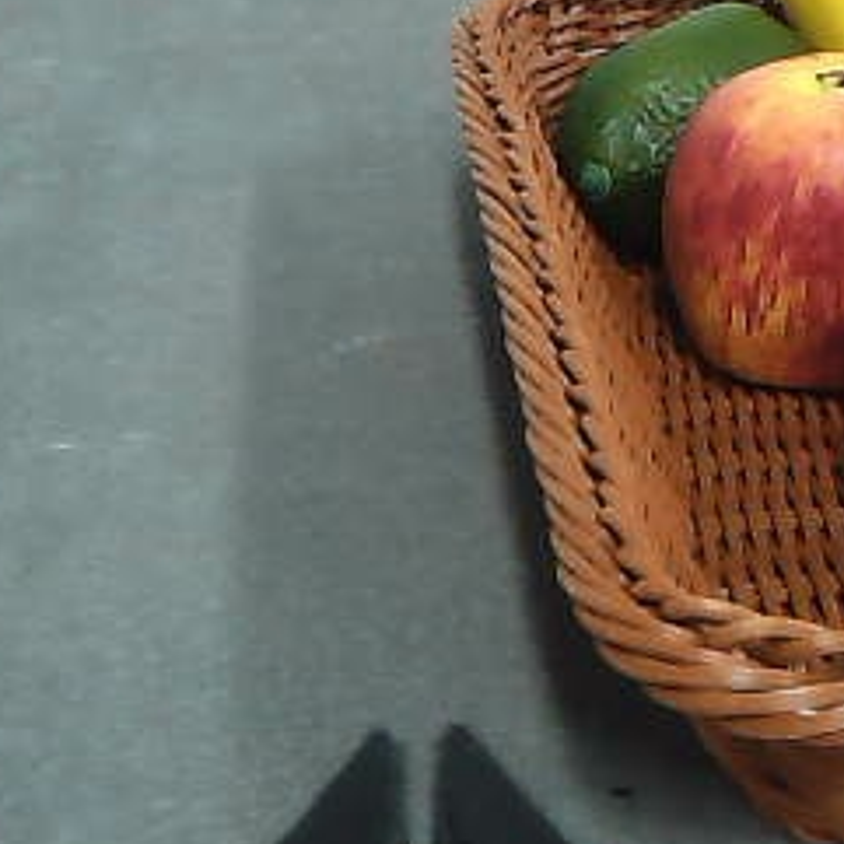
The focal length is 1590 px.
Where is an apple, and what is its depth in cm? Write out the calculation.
Position in the image: (828, 173)
Edge pixels: (826, 54), (826, 390)
Apparent size = 390 - 54 = 336 px
True size ≈ 7.2 cm
Distance from the camera = focal length × true size / apparent size = 1590 × 7.2 / 336 = 34.1 cm
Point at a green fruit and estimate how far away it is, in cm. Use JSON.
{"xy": [632, 103], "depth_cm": 39.0}
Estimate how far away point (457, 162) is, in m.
0.50
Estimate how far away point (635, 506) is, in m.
0.25
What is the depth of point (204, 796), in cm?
27.8
